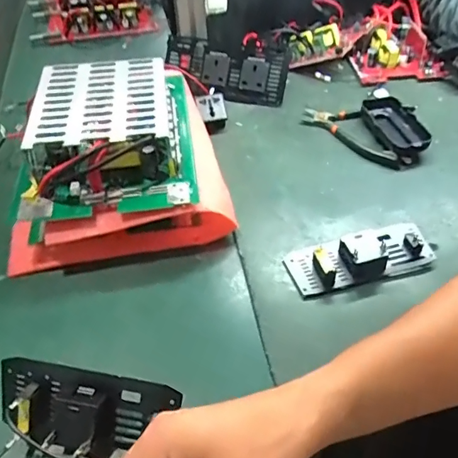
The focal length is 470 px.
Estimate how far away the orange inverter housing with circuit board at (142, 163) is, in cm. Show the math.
Edge pixels: (12, 226), (237, 226)
Real size ~ 25.2 cm
Size in the image = 237 - 12 = 225 px
Distance from the camera = focal length * real size / size in the image = 470 * 25.2 / 225 = 52.6 cm
